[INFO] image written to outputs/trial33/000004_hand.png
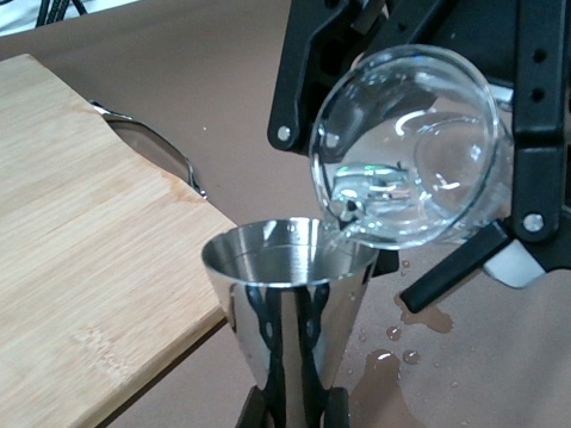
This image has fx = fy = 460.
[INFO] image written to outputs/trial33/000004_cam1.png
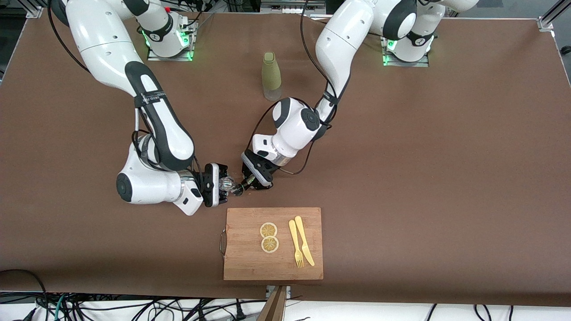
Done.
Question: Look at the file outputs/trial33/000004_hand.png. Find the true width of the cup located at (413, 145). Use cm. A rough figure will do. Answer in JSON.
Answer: {"result_cm": 5}

